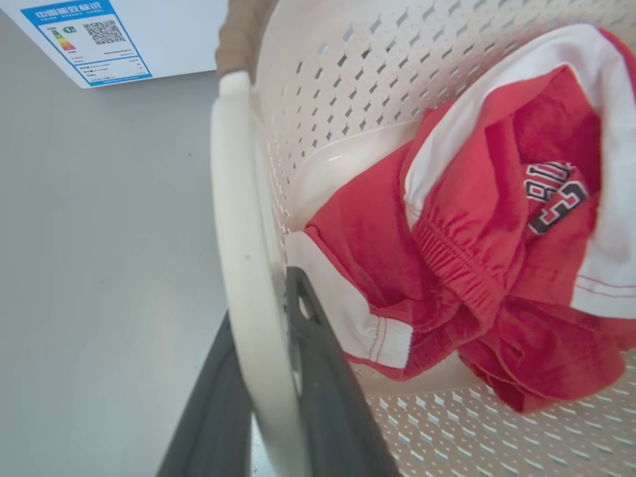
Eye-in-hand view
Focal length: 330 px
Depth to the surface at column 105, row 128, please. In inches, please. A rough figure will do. about 8 inches
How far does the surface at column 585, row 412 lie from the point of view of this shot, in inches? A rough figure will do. about 7 inches
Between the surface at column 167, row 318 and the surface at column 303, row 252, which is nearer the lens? the surface at column 303, row 252
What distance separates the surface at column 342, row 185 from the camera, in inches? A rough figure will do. about 8 inches
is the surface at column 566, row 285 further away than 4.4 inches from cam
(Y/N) Y
